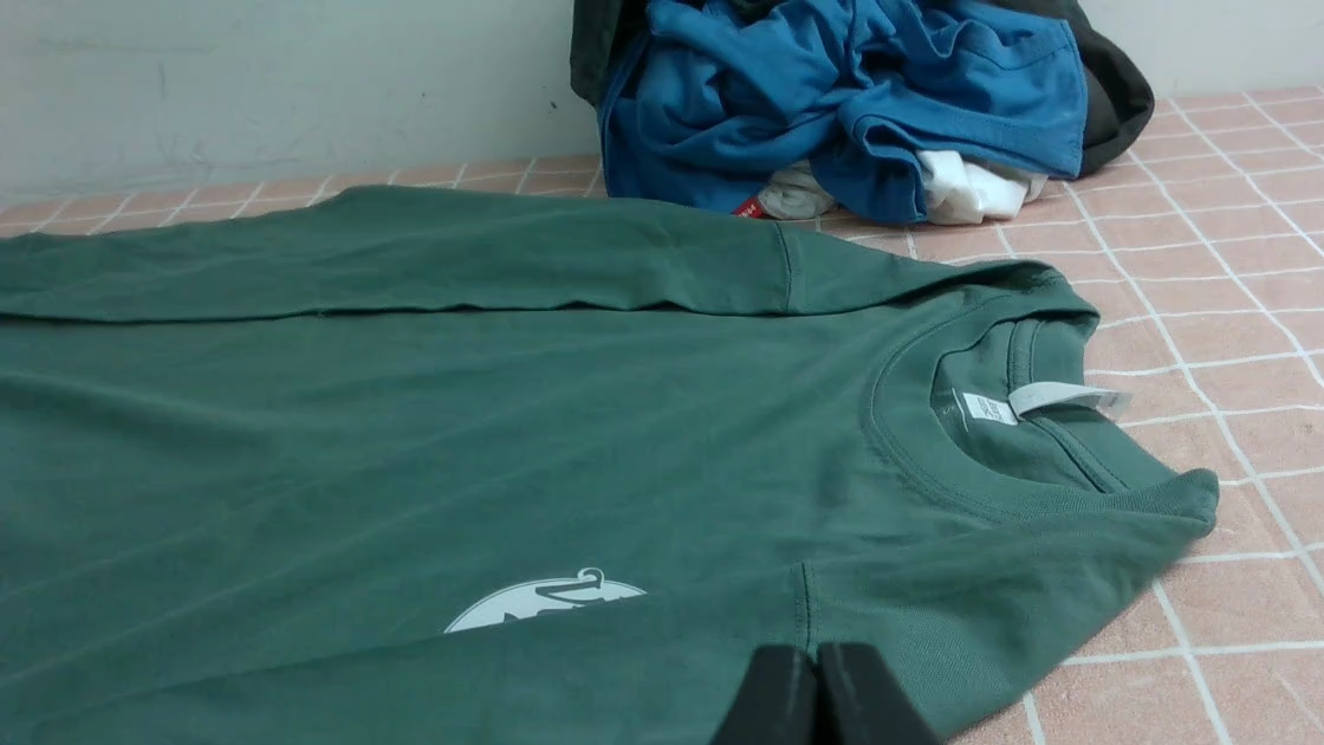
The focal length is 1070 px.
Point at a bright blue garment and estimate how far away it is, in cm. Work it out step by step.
Location: (848, 84)
Endpoints: (601, 111), (1085, 111)
Apparent span = 1085 - 601 = 484 px
Physical span ≈ 26.1 cm
Depth = focal length · physical span / apparent span = 1070 · 26.1 / 484 = 57.7 cm
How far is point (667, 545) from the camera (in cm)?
35.1
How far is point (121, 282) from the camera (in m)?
0.533
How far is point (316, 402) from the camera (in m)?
0.433
